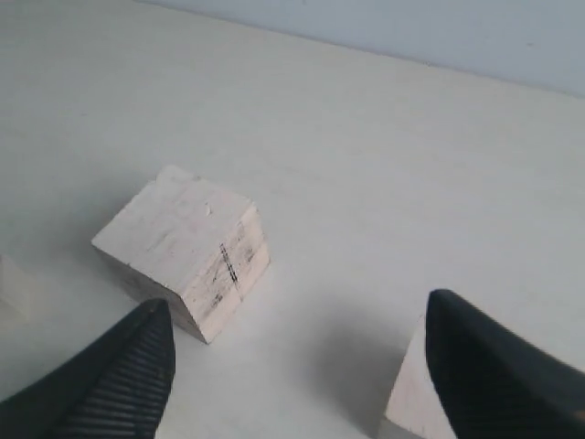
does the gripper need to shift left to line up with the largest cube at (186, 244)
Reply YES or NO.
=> YES
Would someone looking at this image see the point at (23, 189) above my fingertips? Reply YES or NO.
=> YES
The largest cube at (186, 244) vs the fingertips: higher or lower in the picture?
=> higher
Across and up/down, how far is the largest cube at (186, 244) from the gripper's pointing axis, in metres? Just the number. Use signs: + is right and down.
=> [-0.066, 0.051]
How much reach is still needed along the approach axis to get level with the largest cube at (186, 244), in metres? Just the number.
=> 0.157
